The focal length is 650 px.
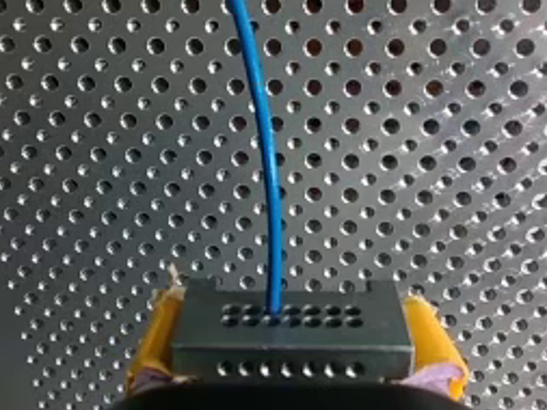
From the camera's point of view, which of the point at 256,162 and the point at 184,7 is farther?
the point at 256,162

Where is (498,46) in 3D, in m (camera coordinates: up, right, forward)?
(0.076, 0.107, 0.312)

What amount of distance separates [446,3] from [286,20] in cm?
7.6

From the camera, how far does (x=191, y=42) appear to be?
334mm

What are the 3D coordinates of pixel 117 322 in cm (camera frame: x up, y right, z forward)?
(-7.6, -10.0, 41.9)

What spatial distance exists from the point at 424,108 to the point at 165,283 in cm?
18.7

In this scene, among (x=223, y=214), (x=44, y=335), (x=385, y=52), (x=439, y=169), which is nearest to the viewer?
(x=385, y=52)

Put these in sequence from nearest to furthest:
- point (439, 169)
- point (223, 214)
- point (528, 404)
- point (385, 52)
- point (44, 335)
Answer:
point (385, 52)
point (439, 169)
point (223, 214)
point (528, 404)
point (44, 335)

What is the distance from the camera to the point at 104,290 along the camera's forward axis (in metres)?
0.411

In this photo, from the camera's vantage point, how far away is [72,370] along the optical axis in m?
0.442

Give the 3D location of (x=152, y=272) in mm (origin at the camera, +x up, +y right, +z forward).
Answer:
(-42, -75, 401)

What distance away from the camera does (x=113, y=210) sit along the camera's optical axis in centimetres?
38.2

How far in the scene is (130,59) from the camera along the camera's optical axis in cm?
34.0

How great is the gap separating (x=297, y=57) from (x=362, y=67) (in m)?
0.033

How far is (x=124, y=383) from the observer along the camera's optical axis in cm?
44.1

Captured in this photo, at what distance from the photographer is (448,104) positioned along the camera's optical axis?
33.0 centimetres

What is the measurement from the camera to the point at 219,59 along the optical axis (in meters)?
0.334

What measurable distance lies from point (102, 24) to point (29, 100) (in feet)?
0.204

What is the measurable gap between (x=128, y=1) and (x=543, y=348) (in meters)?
0.303

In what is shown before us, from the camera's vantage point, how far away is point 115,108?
353 mm

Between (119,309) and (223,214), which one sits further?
(119,309)

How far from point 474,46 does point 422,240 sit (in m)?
0.109

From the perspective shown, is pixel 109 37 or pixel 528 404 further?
pixel 528 404
